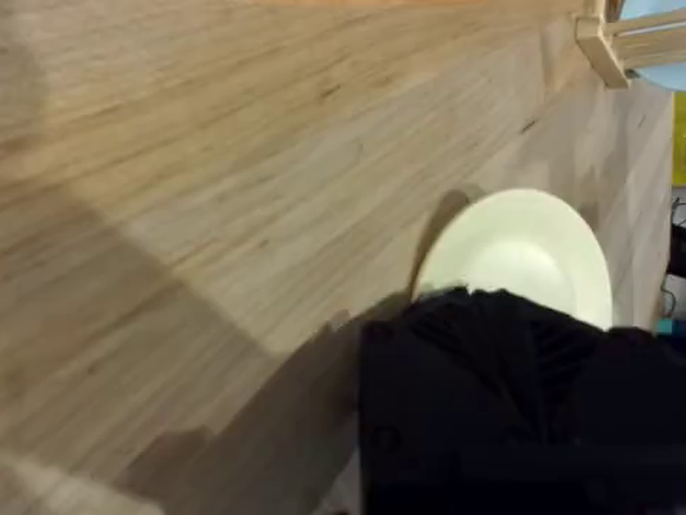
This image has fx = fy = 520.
Estimate depth: point (47, 457).
1. 20.6 centimetres 2. 9.4 centimetres
2. 9.4 centimetres
Estimate the distance from the camera to point (332, 447).
1. 34.7 centimetres 2. 16.3 centimetres
2. 16.3 centimetres
How far away does point (112, 216) sit from the point where this was shot?
1. 5.3 centimetres 2. 10.2 centimetres
2. 10.2 centimetres
